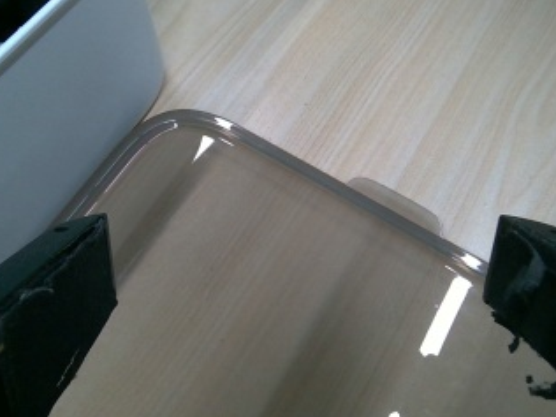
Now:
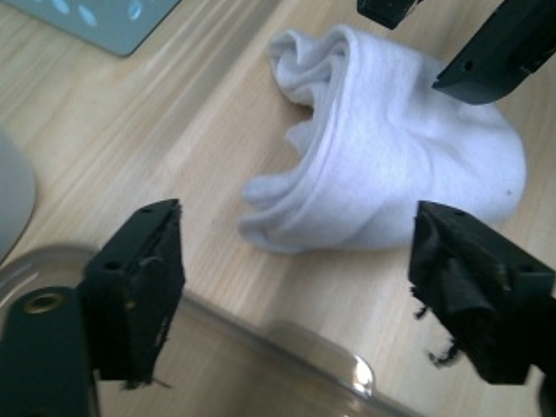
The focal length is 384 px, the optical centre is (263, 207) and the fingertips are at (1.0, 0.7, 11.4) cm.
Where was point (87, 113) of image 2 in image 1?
[201, 19]
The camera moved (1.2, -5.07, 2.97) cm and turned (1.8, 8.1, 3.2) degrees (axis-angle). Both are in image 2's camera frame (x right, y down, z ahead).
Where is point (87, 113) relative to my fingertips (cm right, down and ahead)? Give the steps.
In image 1: (201, 19)
Lens distortion: small
Without the rotation = (201, 19) rotated by (-1.8, -8.1, -3.2) degrees = (135, 33)
Disparity in y = 33 − 113 = -80 px
Pixels from centre = 33 − 207 = -174 px
Depth = (focal length × move down − pixels from centre × move ahead) ÷ disparity = (384 × (-5.07) − (-174) × 2.97) ÷ (-80) = (-1946.88 − (-516.78)) ÷ (-80) = -1430.1 ÷ (-80) = 17.9 cm
Right of the camera = (x − centre x) × depth ÷ focal length = (87 − 263) × 17.9 ÷ 384 = -8.2 cm
Down from the camera = (y − centre y) × depth ÷ focal length = (113 − 207) × 17.9 ÷ 384 = -4.4 cm
Offset = (right, down, depth) − fingertips = (-8.2, -4.4, 17.9) − (1.0, 0.7, 11.4) = (-9.2, -5.1, 6.5) cm
Between the fingers? no
